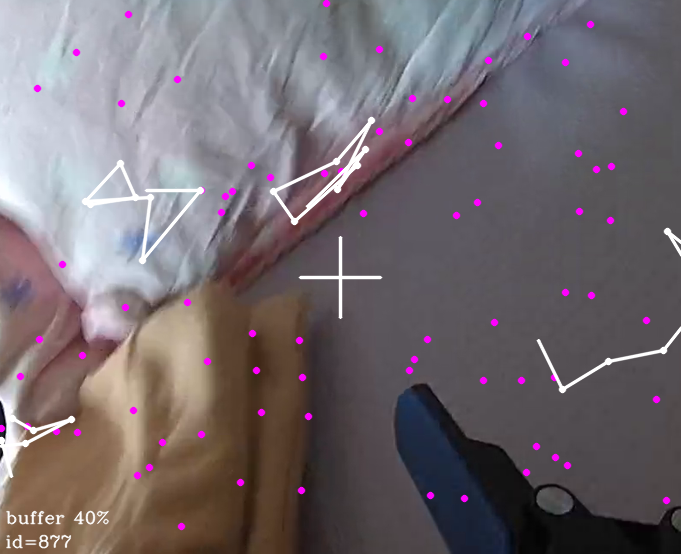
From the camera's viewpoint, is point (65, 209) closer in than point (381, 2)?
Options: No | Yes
No
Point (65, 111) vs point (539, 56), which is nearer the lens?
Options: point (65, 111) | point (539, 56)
point (65, 111)
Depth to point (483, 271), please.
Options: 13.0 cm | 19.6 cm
19.6 cm
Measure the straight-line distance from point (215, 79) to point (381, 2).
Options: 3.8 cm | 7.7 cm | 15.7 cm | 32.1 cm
7.7 cm
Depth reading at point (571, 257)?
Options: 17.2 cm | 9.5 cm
17.2 cm
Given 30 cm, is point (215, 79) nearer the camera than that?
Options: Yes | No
Yes
